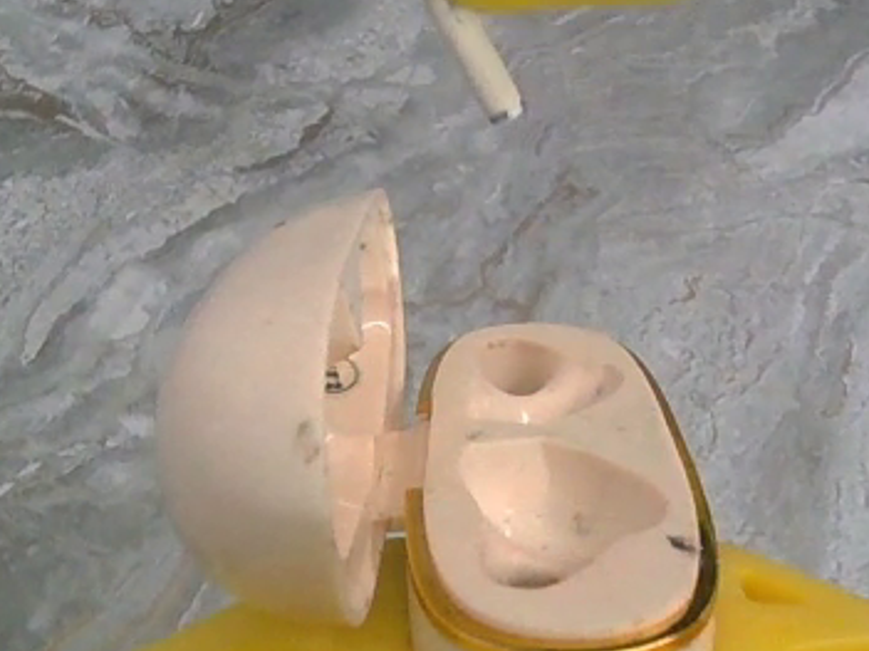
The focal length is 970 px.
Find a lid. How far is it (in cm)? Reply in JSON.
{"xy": [288, 466], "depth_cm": 6.1}
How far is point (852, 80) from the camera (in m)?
0.375
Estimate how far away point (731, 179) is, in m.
0.319
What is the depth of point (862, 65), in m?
0.383
